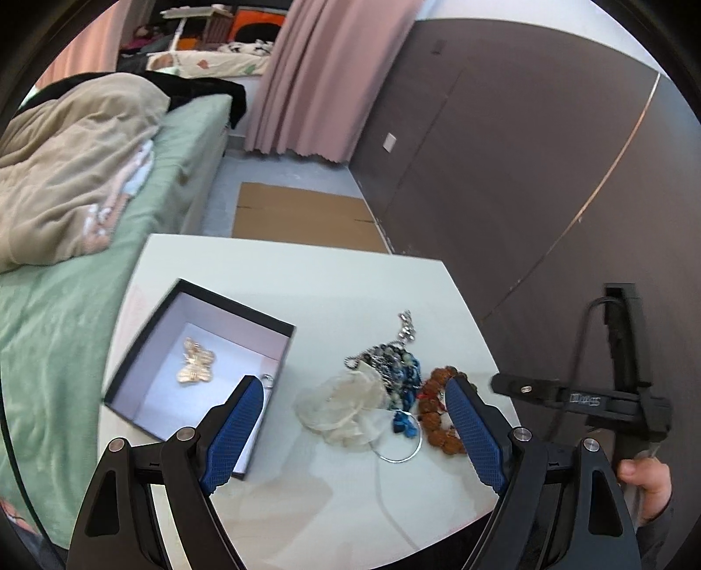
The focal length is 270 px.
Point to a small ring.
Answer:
(267,380)

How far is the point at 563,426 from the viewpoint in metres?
0.448

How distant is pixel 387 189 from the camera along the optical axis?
1.241 meters

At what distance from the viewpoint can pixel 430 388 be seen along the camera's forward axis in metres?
0.252

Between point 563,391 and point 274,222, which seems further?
point 274,222

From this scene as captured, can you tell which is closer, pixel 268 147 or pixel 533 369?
pixel 533 369

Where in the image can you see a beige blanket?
(66,176)

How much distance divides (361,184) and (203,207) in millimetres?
991

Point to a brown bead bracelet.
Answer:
(438, 421)

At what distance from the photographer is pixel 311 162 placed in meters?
1.579

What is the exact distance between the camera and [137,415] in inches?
5.83

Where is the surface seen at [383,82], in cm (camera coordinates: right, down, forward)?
(19.1, -137.3, 124.1)

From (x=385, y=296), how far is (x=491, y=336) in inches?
20.63

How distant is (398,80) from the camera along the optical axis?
1.105 m

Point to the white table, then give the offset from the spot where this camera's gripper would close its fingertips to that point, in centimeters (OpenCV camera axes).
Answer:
(307, 281), offset (-5.2, -6.2, 17.6)

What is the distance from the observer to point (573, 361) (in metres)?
0.459

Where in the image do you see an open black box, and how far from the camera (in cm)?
(132, 351), 13.4 cm

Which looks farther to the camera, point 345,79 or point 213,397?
point 345,79

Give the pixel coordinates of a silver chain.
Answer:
[406, 327]

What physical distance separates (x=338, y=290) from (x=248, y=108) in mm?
1485

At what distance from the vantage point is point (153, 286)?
22.5 cm

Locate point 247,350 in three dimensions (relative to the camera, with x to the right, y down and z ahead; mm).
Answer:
(-94, 41, 227)

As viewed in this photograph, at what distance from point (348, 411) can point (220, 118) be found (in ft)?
3.390
